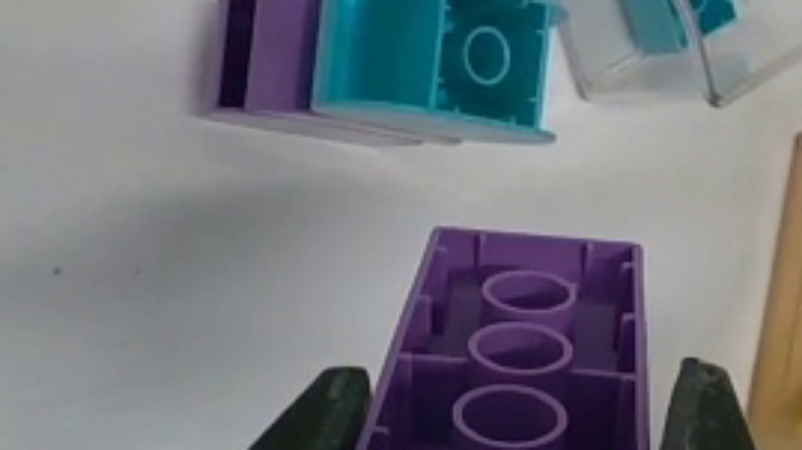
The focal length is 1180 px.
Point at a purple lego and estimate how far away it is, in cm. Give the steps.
Location: (508, 424)
Endpoints: (382, 377), (646, 401)
Size in pixels = sqrt((646 - 382)^2 + (401 - 377)^2) = 265 px
Actual size ≈ 3.1 cm
Distance from the camera = focal length * actual size / size in pixels = 1180 * 3.1 / 265 = 13.8 cm
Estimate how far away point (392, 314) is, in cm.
37.2
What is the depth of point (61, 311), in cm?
30.9
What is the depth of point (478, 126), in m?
0.27
